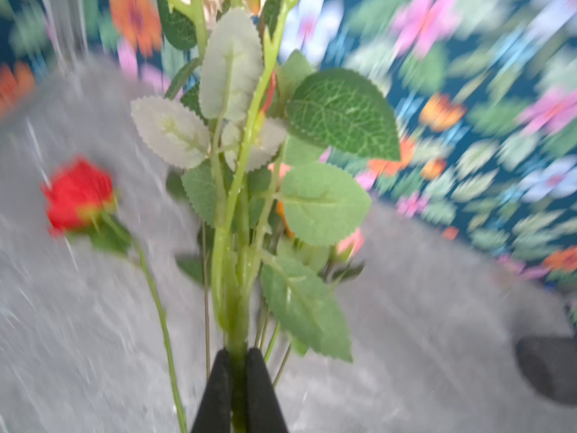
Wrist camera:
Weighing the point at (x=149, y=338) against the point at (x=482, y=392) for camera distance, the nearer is the point at (x=149, y=338).
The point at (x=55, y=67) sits 377 mm from the camera.
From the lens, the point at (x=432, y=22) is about 379 mm away.
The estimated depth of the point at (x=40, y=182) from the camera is 277 mm.
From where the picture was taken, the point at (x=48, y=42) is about 374 mm away.
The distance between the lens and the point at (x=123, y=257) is 292 mm.
